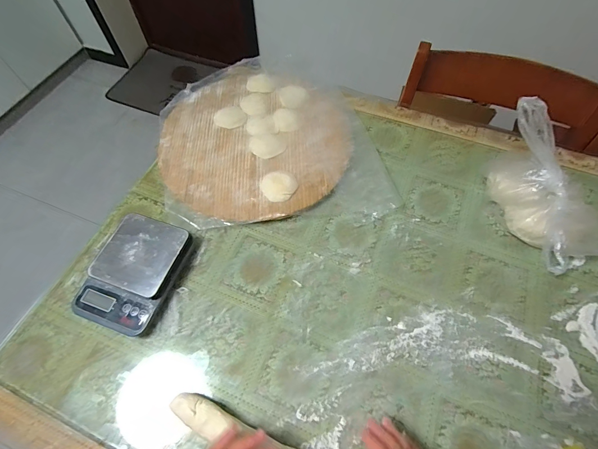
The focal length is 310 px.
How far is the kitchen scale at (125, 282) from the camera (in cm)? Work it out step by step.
Endpoints: (161, 221), (103, 326)
Actual size ≈ 19.8 cm
Size in pixels = √((161 − 103)² + (326 − 221)²) = 120 px
Distance from the camera = focal length × actual size / size in pixels = 310 × 19.8 / 120 = 51.1 cm
